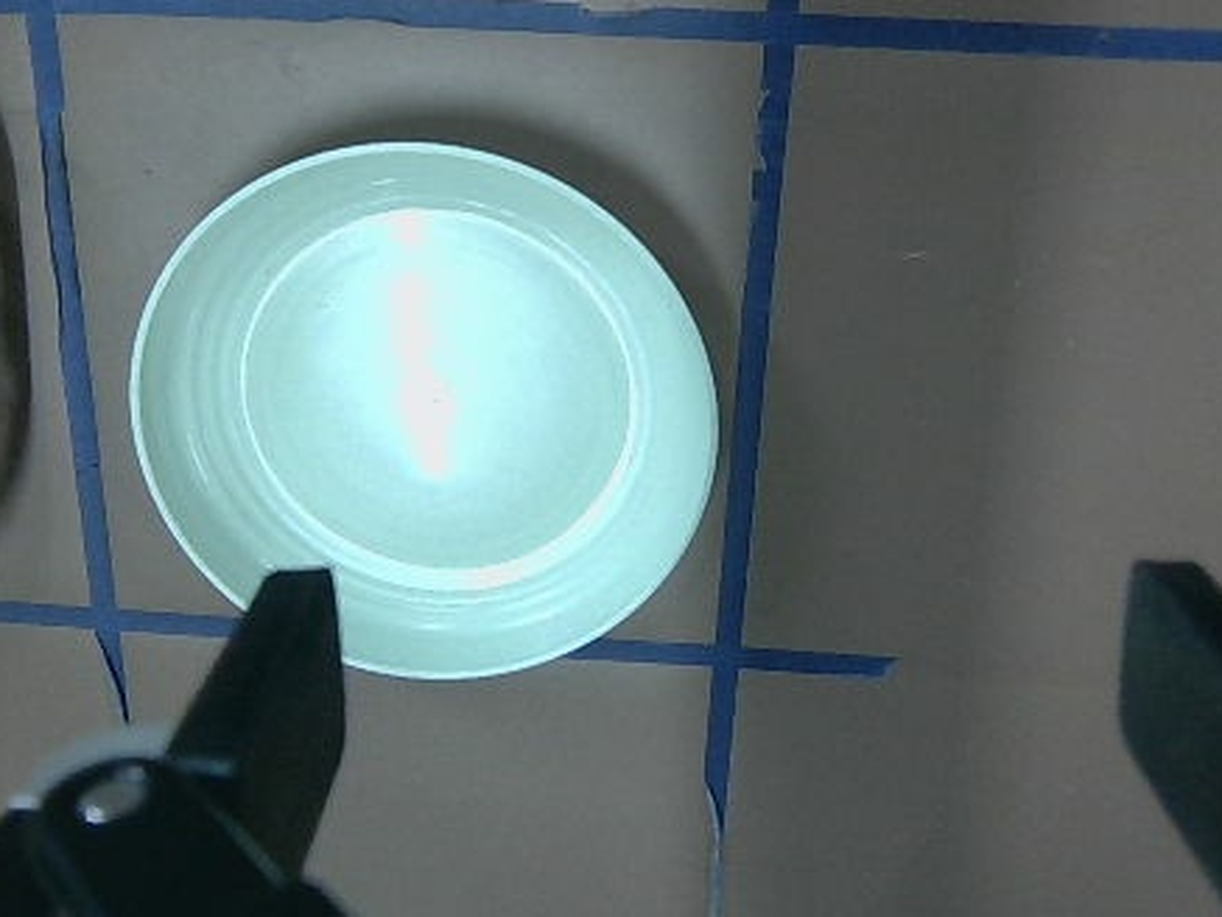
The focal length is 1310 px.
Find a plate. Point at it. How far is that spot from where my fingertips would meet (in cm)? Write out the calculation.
Where the fingertips would meet: pixel (728, 604), depth ≈ 15.9 cm
Plate: pixel (423, 376), depth ≈ 45.0 cm
Ahead = object depth - fingertip depth = 45.0 - 15.9 = 29.1 cm
Right of the fingertips ≈ -8.4 cm
Down from the fingertips ≈ -0.8 cm
Total distance = √(ahead² + right² + down²) = √(29.1² + (-8.4)² + (-0.8)²) = 30.3 cm
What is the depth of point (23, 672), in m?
0.509
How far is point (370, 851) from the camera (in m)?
0.531
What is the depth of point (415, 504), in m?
0.466
